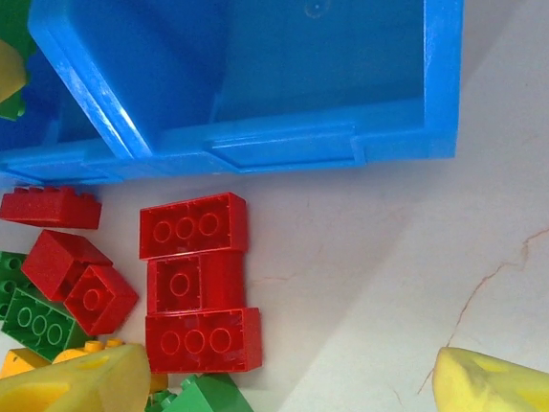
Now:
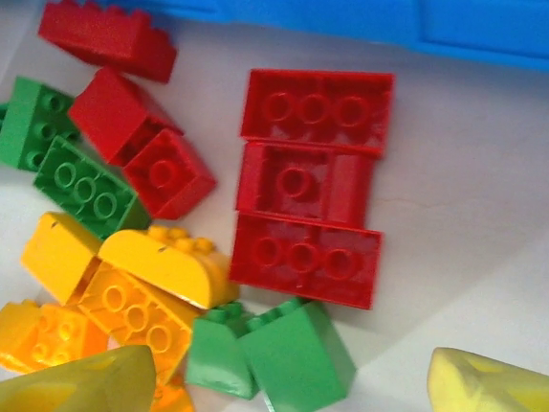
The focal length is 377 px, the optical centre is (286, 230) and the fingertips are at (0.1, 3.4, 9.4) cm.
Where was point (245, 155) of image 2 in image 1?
[148, 272]
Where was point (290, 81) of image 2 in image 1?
[167, 212]
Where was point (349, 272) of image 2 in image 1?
[230, 344]
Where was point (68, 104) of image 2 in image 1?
[22, 262]
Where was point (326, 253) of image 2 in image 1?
[210, 333]
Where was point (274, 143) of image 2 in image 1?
[163, 258]
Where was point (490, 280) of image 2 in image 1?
[343, 326]
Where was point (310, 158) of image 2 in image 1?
[190, 264]
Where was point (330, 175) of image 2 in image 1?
[203, 273]
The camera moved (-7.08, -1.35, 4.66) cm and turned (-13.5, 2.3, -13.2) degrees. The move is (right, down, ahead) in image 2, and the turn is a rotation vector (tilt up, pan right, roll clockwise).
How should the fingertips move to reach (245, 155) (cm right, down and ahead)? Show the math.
Match in image 1: (148, 272)
Lens distortion: small
Corrected for the turn = (148, 272) rotated by (13.5, -2.3, 13.2) degrees = (133, 148)
Parallax in x = 133 - 245 = -112 px
Pixels from centre = 133 - 286 = -153 px
Depth = (focal length * move right - pixels from centre * move ahead) / parallax = (377 * (-7.08) - (-153) * 4.66) / (-112) = (-2669.16 - (-712.98)) / (-112) = -1956.18 / (-112) = 17.5 cm
Right of the camera = (x - centre x) * depth / focal length = (245 - 286) * 17.5 / 377 = -1.9 cm
Down from the camera = (y - centre y) * depth / focal length = (155 - 230) * 17.5 / 377 = -3.5 cm
From the fingertips = (right, down, depth) - fingertips = (-1.9, -3.5, 17.5) - (0.1, 3.4, 9.4) = (-2.0, -6.9, 8.1) cm
If I closed now, would that point be between the fingertips? no
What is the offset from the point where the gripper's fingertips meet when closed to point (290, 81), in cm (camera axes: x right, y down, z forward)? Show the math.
Match in image 1: (167, 212)
Lens distortion: small
Corrected for the turn = (167, 212) rotated by (13.5, -2.3, 13.2) degrees = (162, 89)
Parallax in x = 162 - 290 = -128 px
Pixels from centre = 162 - 286 = -124 px
Depth = (focal length * move right - pixels from centre * move ahead) / parallax = (377 * (-7.08) - (-124) * 4.66) / (-128) = (-2669.16 - (-577.84)) / (-128) = -2091.32 / (-128) = 16.3 cm
Right of the camera = (x - centre x) * depth / focal length = (290 - 286) * 16.3 / 377 = 0.2 cm
Down from the camera = (y - centre y) * depth / focal length = (81 - 230) * 16.3 / 377 = -6.4 cm
From the fingertips = (right, down, depth) - fingertips = (0.2, -6.4, 16.3) - (0.1, 3.4, 9.4) = (0.1, -9.8, 6.9) cm
If I closed now, would that point be between the fingertips? no
